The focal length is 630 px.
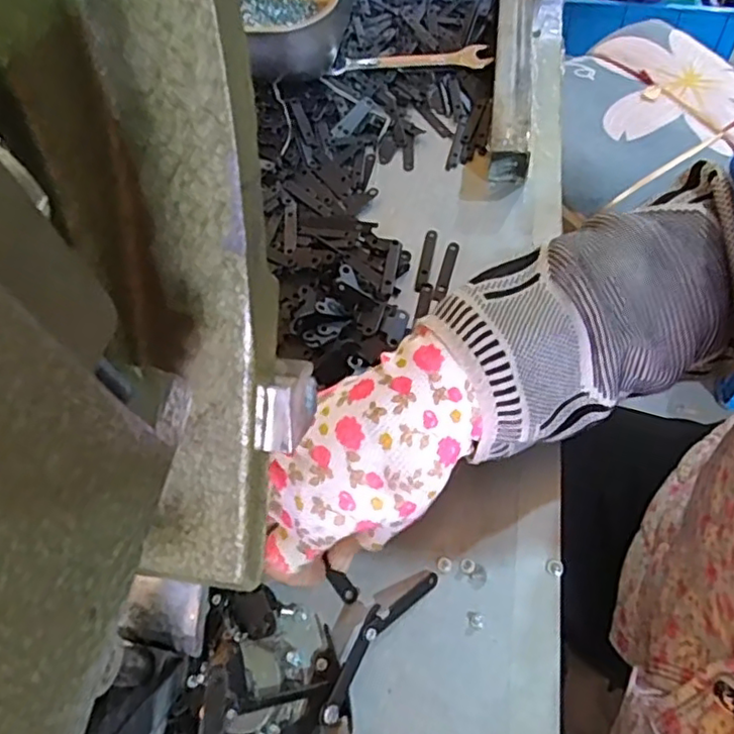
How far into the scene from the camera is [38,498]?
0.095 meters

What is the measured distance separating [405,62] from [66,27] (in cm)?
47.7

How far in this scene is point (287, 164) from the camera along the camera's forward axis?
49.7 cm

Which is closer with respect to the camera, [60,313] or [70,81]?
[60,313]

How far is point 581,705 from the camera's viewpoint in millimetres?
575

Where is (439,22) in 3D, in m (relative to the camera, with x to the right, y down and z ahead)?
(0.067, -0.318, 0.565)

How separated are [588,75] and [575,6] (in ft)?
2.688

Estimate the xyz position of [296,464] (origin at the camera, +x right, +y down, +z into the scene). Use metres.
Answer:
(-0.032, 0.045, 0.298)

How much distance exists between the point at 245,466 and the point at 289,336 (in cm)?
24.6

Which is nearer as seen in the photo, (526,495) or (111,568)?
(111,568)

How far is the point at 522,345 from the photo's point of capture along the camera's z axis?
0.291m

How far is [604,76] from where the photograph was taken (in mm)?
881

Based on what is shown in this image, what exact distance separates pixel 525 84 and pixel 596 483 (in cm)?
33.6

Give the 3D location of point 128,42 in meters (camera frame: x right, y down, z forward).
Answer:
(-0.049, -0.066, 0.128)

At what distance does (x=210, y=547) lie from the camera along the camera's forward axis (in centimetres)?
18.8

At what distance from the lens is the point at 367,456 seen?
0.944ft

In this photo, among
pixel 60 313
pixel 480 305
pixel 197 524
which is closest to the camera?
pixel 60 313

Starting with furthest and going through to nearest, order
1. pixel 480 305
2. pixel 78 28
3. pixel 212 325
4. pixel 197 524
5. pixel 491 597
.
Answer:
pixel 491 597
pixel 480 305
pixel 197 524
pixel 212 325
pixel 78 28

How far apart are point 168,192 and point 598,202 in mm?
743

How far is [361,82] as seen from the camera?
544mm

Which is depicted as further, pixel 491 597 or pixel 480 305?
pixel 491 597

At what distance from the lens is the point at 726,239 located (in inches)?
12.18

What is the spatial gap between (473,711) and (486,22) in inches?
21.27
